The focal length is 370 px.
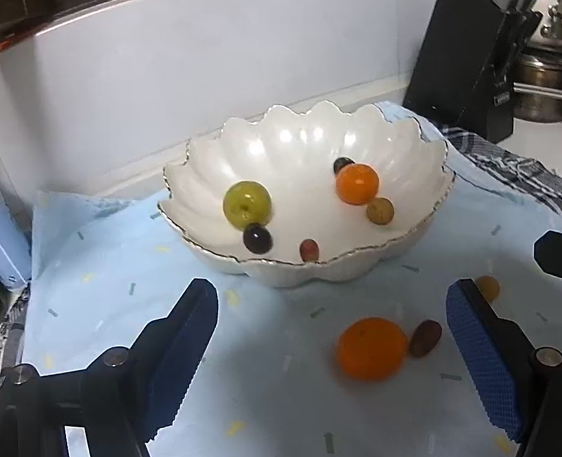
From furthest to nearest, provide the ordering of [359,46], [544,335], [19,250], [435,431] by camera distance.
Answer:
1. [359,46]
2. [19,250]
3. [544,335]
4. [435,431]

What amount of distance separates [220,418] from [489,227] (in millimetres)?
293

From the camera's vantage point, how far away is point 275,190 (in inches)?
16.46

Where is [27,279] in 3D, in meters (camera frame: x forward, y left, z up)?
(0.345, 0.293, -0.066)

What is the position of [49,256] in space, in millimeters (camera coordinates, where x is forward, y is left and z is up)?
(366, 273, -40)

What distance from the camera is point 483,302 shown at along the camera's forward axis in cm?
9.3

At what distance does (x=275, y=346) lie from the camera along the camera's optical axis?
0.269 m

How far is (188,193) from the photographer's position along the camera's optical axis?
373 millimetres

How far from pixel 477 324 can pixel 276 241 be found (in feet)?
0.891

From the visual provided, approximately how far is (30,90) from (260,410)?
380 millimetres

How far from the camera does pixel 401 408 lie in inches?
8.37

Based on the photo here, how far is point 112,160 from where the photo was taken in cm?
40.5

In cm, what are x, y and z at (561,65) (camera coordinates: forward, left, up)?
(40.4, -43.4, 24.8)

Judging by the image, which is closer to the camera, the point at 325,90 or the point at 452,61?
the point at 452,61

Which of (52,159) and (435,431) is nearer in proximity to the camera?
(435,431)

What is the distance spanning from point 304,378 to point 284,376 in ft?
0.046

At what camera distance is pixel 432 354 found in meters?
0.237

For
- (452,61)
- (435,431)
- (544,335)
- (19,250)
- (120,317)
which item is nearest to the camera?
(435,431)

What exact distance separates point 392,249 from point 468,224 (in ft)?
0.395

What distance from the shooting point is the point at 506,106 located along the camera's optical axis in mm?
423

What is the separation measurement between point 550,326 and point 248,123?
0.395 m

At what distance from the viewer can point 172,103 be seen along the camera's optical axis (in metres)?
0.405

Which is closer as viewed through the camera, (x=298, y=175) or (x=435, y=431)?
(x=435, y=431)
